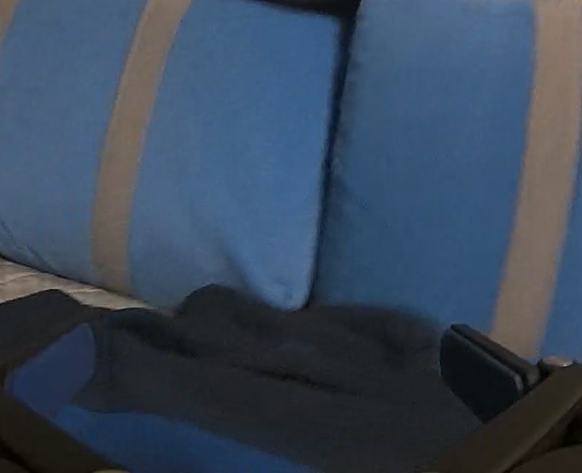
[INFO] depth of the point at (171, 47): 49 centimeters
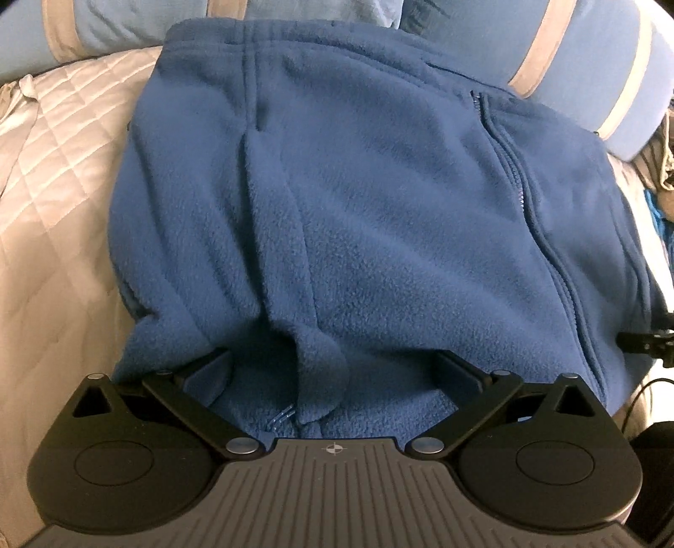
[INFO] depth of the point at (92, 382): 7 centimeters
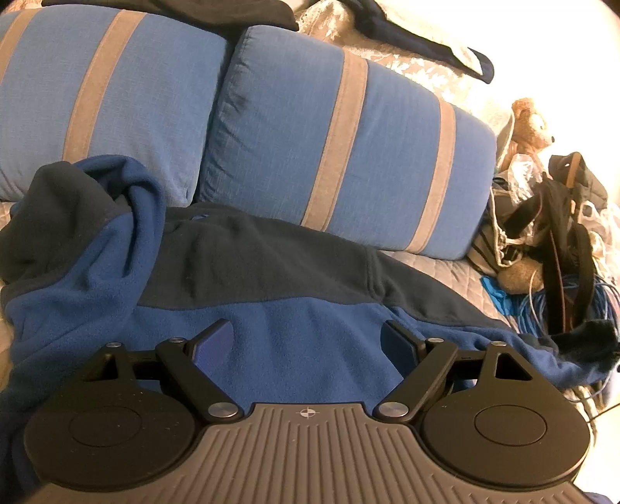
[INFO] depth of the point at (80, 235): 19 centimeters
